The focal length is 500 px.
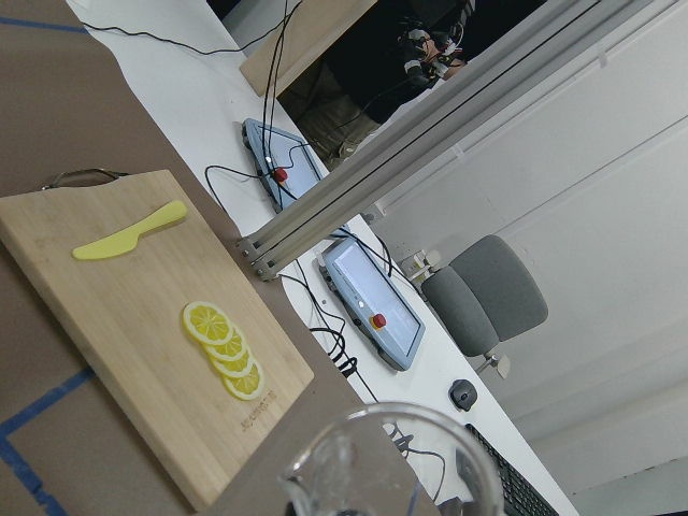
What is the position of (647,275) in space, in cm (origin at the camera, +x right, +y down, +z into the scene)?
(142.3, 9.2, 233.6)

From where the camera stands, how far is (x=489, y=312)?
7.200ft

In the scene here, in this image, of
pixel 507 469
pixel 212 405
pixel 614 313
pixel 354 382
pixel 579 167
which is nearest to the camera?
pixel 212 405

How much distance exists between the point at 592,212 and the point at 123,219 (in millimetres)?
2284

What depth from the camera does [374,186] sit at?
0.596 m

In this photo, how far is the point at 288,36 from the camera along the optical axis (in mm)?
1213

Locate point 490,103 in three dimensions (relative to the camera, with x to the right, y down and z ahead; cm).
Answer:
(15.5, -16.3, 53.0)

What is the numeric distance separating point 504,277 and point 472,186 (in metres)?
0.556

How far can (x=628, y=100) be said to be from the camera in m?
2.140

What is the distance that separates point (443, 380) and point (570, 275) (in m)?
1.527

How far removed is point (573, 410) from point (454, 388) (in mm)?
1469

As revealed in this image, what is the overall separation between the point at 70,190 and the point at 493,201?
87.26 inches

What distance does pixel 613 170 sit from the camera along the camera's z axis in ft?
7.368

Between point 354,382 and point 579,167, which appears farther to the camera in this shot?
point 579,167

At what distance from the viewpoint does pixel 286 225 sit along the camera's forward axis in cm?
64.7

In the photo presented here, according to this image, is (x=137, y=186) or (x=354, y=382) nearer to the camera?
(x=137, y=186)

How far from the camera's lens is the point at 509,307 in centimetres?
215.2

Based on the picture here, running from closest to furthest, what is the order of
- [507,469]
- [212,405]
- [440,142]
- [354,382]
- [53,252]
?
[53,252] → [212,405] → [440,142] → [354,382] → [507,469]

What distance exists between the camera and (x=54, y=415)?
1.287ft

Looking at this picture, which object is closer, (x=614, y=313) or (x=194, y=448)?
(x=194, y=448)

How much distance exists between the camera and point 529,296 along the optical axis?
2.107 meters

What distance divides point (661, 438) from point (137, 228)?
225.4 centimetres

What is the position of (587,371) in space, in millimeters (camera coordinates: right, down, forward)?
(1251, 595, 2565)
